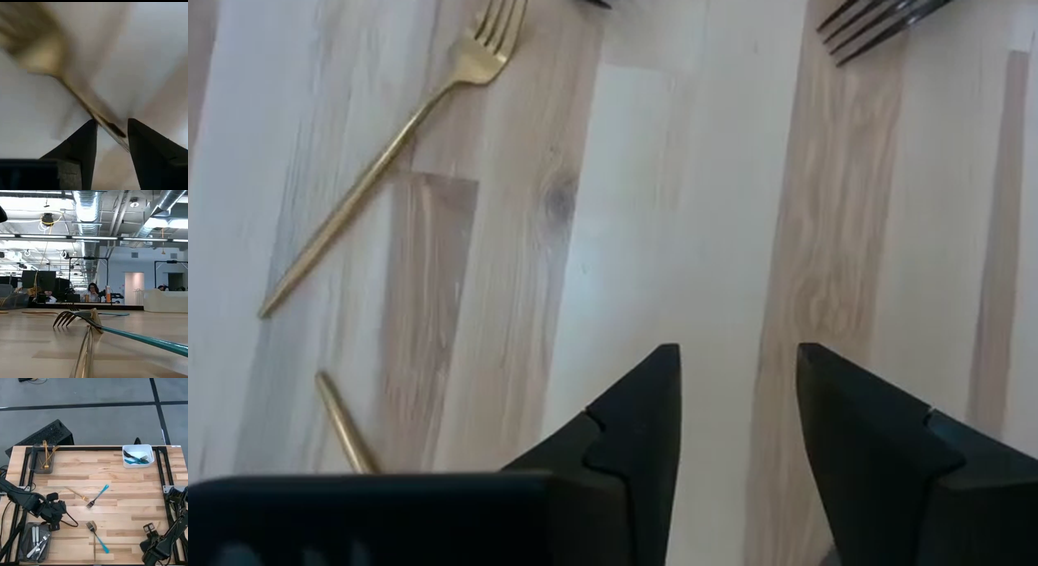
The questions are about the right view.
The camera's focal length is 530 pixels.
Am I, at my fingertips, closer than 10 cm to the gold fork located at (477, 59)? no
